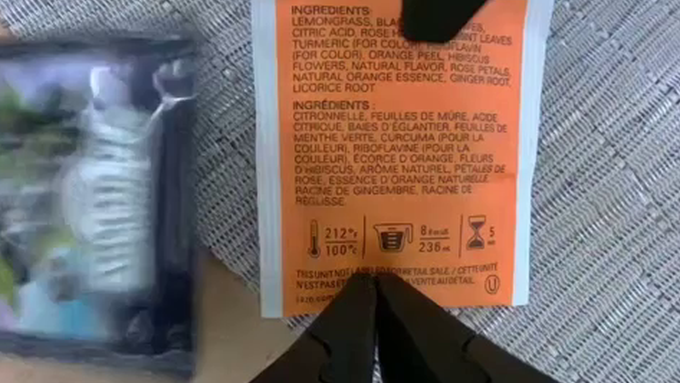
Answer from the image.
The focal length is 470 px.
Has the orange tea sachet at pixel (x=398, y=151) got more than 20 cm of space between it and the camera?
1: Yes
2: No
2
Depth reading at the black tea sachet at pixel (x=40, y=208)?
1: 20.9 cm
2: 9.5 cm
2
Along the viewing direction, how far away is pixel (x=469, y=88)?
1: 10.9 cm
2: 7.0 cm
1
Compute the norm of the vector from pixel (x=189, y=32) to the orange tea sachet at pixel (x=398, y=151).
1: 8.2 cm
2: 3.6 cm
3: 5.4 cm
3
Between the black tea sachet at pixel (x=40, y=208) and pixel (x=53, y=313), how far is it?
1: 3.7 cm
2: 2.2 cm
2
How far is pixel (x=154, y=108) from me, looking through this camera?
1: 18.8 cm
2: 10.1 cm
2
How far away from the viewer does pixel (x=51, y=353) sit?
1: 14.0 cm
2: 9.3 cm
2
